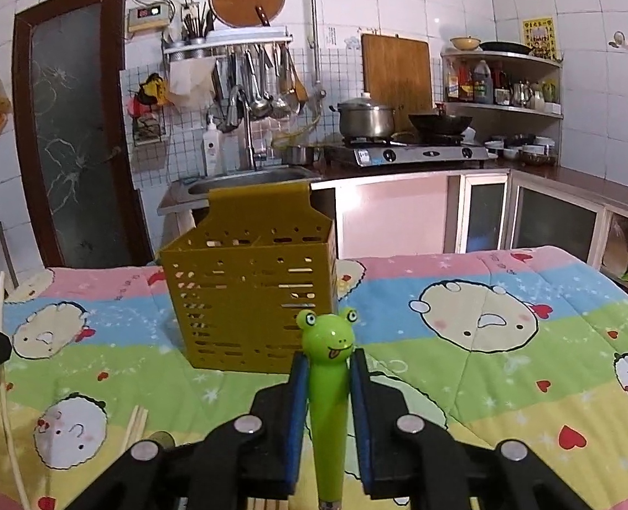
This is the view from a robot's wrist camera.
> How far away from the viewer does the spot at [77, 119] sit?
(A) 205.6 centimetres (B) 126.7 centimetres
B
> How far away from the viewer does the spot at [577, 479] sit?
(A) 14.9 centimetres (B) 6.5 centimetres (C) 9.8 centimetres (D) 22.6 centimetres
A
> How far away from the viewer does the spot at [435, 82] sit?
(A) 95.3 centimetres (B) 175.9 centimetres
B
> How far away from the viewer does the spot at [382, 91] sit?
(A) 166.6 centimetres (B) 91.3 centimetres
A
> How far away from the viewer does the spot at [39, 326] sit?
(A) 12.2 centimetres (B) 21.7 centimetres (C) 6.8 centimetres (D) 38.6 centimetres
D
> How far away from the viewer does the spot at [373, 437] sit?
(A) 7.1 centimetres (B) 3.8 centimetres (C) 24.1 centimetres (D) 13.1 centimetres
A
